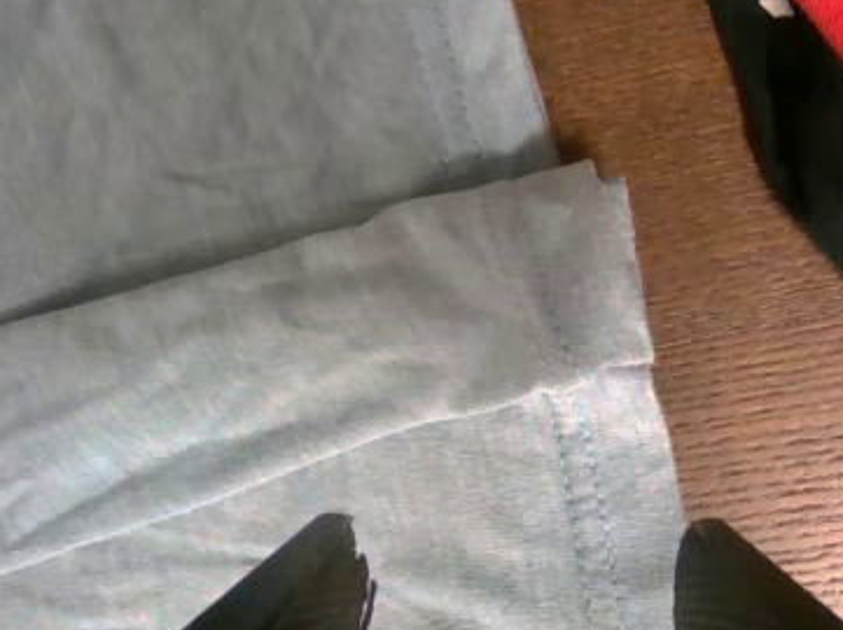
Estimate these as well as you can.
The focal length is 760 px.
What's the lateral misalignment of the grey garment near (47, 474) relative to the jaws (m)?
left 0.101
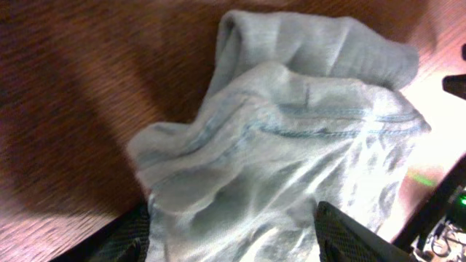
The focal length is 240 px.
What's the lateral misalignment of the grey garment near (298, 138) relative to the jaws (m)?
right 0.026
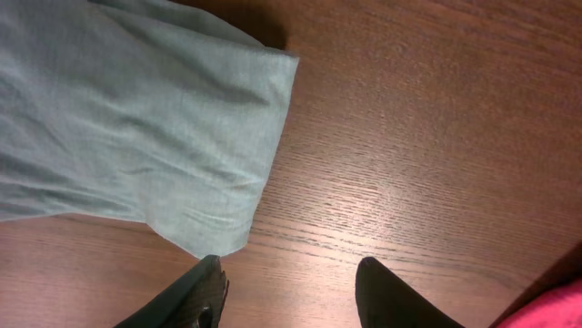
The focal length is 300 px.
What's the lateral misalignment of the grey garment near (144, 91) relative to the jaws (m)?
left 0.074
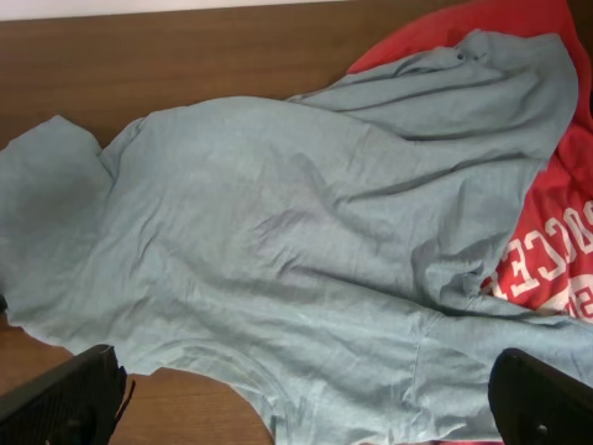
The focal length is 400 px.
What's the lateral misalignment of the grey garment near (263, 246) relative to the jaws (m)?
left 0.048
